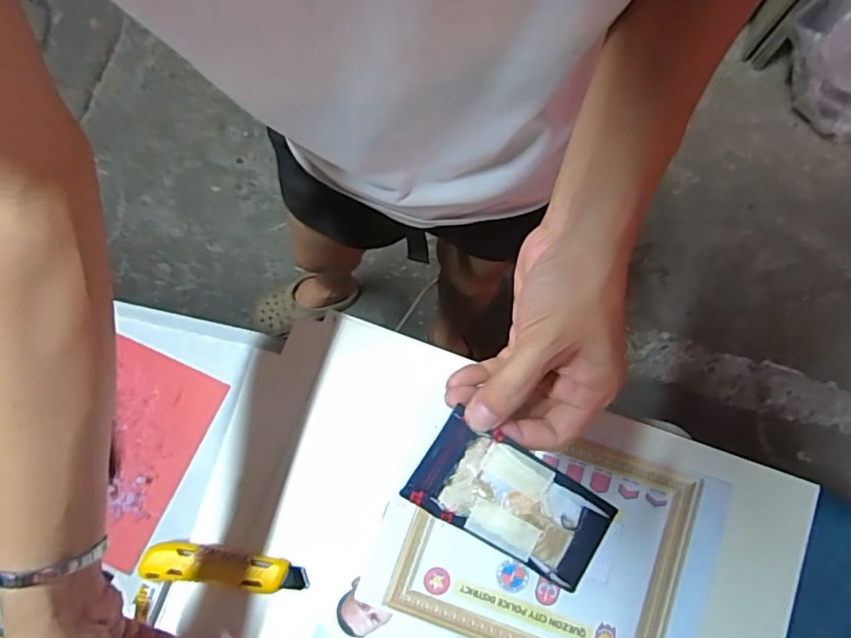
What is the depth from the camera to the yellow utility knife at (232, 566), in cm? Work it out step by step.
Edge pixels: (139, 560), (308, 578)
Actual size across the view ~ 15.5 cm
Size in pixels = sqrt((308 - 139)**2 + (578 - 560)**2) = 170 px
Focal length ~ 570 px
Distance from the camera = focal length * actual size / size in pixels = 570 * 15.5 / 170 = 52.0 cm
